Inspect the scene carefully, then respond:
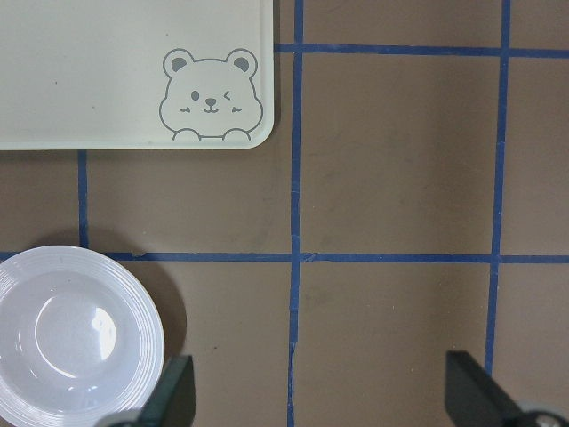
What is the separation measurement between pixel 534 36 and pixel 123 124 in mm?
479

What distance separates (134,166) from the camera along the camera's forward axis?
47.3cm

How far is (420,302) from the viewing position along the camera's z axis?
497 millimetres

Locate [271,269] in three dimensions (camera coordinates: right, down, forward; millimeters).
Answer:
(-17, 67, 488)

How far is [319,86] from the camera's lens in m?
0.470

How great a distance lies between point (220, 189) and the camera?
18.82 inches

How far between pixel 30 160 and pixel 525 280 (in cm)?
59.7

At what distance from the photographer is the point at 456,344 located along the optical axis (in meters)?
0.502

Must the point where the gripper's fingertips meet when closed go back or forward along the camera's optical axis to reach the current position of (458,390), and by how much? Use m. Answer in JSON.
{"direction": "back", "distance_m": 0.024}

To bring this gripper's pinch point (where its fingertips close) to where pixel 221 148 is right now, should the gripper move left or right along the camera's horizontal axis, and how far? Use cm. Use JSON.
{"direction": "left", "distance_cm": 8.5}

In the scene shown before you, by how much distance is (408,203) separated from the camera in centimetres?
48.5

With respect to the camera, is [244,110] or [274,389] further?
[274,389]

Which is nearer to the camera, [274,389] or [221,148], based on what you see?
[221,148]

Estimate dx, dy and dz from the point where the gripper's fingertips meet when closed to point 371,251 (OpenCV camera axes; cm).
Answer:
(8.9, -1.3, 32.9)

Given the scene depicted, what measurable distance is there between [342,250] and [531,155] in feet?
0.811

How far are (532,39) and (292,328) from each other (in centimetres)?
43.6

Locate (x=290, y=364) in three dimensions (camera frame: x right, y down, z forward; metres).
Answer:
(0.005, 0.182, 0.499)

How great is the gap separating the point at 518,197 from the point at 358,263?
20.5 cm

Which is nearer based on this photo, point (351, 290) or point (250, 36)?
point (250, 36)

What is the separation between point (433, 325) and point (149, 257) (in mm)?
348

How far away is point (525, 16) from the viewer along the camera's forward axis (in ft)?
1.537

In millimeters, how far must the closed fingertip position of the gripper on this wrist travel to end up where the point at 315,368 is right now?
365

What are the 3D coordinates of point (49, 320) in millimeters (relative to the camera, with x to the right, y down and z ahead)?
(-275, 124, 478)

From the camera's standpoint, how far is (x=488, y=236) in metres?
0.491

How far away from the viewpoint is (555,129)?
0.481 meters
